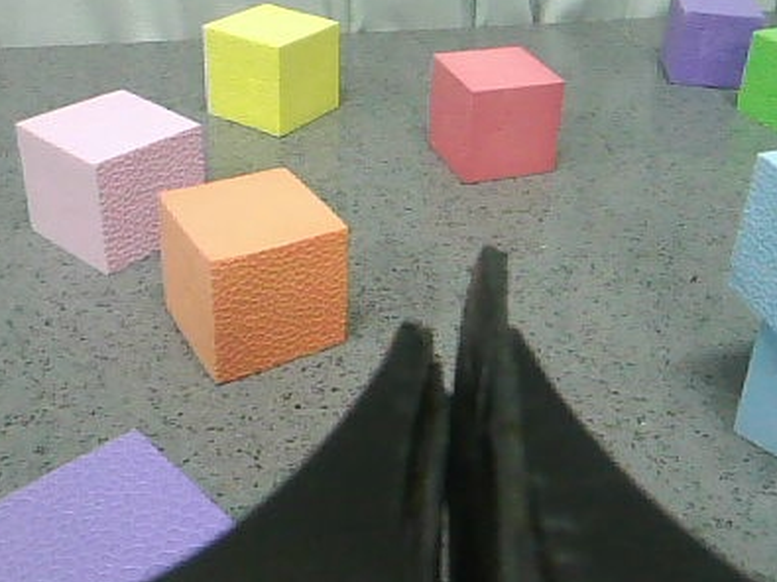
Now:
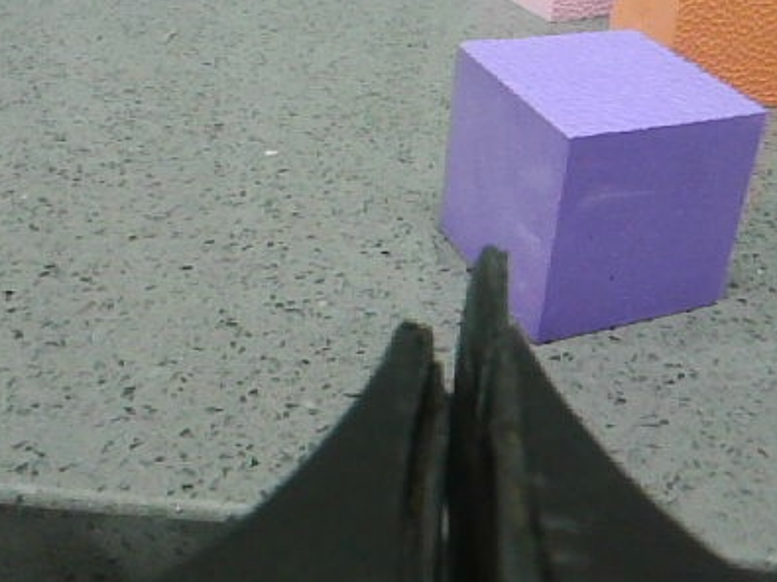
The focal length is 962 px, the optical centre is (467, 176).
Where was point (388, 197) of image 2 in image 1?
out of view
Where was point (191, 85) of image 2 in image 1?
out of view
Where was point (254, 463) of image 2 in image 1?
out of view
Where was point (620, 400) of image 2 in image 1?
out of view
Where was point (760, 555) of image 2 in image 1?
out of view
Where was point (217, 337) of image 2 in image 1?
out of view
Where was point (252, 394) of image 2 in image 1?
out of view
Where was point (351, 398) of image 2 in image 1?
out of view
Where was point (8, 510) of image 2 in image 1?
out of view
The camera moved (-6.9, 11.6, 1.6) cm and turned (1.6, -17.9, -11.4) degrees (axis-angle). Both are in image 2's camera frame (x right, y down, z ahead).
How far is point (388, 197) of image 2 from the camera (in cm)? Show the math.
Same point in image 1: out of view, so can't triangulate
Estimated depth ~ 30.2 cm
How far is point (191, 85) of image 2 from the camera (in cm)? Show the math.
Same point in image 1: out of view, so can't triangulate
Estimated depth ~ 36.0 cm
